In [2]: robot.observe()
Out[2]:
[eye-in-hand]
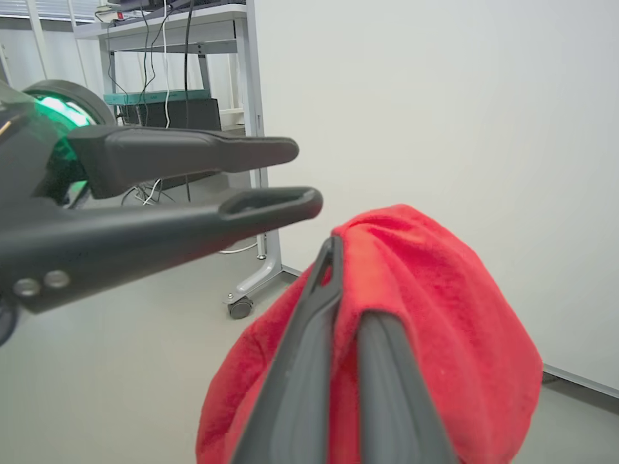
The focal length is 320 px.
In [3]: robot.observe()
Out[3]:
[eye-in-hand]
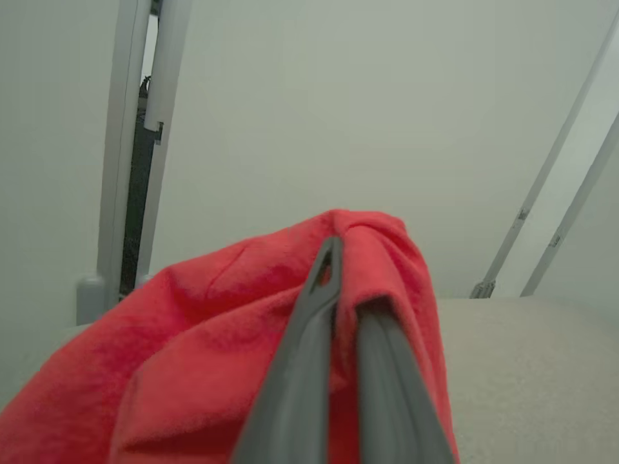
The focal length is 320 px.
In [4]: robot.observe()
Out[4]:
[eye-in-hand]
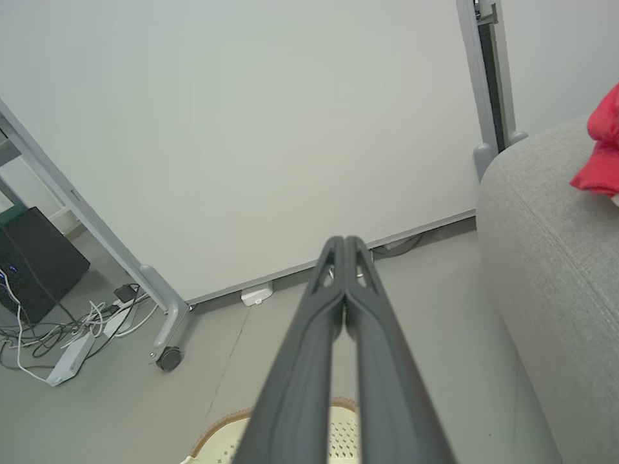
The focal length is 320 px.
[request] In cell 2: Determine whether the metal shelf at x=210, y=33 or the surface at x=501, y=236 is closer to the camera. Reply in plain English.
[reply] The surface at x=501, y=236 is closest.
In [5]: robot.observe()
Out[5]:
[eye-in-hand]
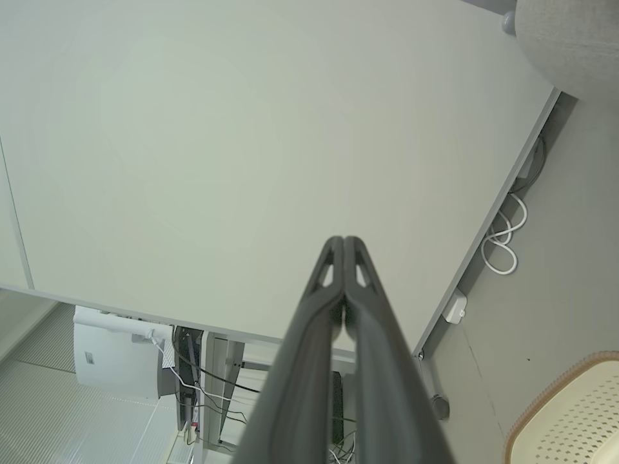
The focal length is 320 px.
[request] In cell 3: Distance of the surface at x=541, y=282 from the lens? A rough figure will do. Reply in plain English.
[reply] It's roughly 36 inches from the lens.
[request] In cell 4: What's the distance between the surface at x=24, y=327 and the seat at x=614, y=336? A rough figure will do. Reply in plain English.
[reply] Just about 88 inches.
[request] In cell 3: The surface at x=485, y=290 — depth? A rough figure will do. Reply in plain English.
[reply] The camera is 45 inches from the surface at x=485, y=290.
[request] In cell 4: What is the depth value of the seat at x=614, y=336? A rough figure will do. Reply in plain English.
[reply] Estimated at 7 inches.
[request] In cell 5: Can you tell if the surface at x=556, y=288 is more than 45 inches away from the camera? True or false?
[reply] false
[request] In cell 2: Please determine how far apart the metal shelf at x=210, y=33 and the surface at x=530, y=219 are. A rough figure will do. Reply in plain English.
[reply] They're about 42 inches apart.
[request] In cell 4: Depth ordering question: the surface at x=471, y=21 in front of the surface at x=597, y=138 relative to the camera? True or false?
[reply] false
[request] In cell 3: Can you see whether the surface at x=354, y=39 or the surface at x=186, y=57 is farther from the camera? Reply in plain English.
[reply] The surface at x=354, y=39 is the more distant one.
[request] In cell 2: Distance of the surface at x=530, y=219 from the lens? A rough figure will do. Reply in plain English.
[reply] Approximately 21 inches.
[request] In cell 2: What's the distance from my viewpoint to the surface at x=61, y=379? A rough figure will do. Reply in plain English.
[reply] 30 inches or so.
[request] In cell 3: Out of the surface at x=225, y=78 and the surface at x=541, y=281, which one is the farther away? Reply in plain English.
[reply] The surface at x=541, y=281, by depth.
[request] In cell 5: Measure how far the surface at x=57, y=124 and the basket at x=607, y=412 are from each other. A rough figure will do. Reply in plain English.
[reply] About 45 inches, straight-line.
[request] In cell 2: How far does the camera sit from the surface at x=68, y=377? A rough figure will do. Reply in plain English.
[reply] It's 30 inches away.
